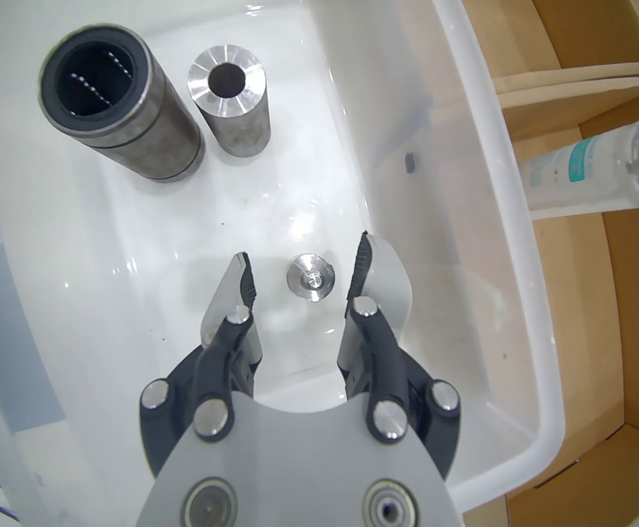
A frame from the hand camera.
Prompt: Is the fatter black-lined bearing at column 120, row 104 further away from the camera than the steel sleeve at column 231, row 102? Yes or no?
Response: no

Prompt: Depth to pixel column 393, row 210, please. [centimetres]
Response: 14.7 cm

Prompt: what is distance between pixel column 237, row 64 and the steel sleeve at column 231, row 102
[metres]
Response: 0.020 m

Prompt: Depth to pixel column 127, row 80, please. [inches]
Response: 4.3 in

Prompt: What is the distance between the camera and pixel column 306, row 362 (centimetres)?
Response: 17.0 cm

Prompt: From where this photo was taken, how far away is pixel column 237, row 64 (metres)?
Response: 0.113 m

